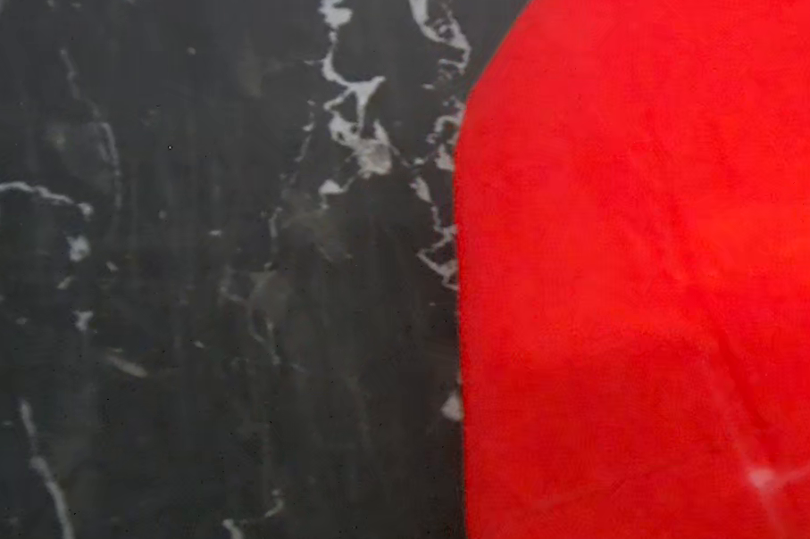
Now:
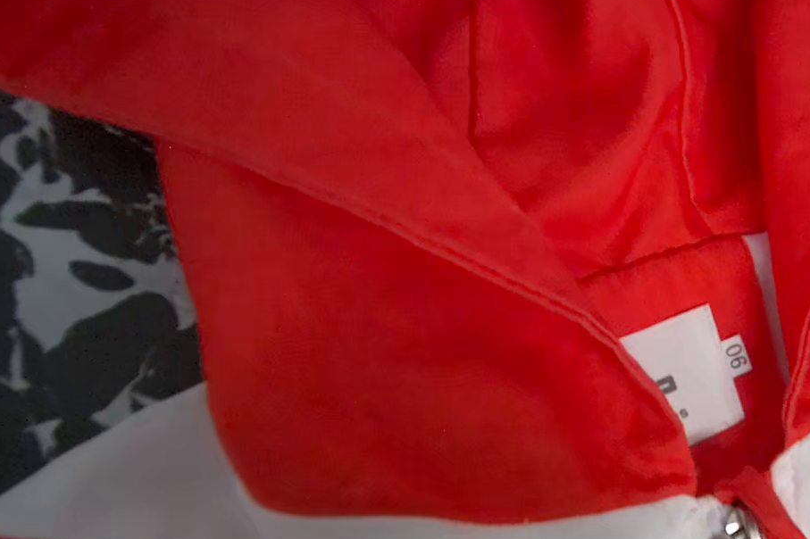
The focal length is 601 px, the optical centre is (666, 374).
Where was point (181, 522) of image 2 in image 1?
out of view
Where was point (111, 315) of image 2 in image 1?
out of view
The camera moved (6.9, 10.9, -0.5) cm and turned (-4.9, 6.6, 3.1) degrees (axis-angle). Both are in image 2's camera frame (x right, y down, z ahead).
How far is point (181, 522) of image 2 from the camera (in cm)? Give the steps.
In image 1: out of view, so can't triangulate
Estimated depth: about 10.2 cm
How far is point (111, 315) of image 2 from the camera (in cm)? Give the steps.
In image 1: out of view, so can't triangulate
Estimated depth: about 11.3 cm
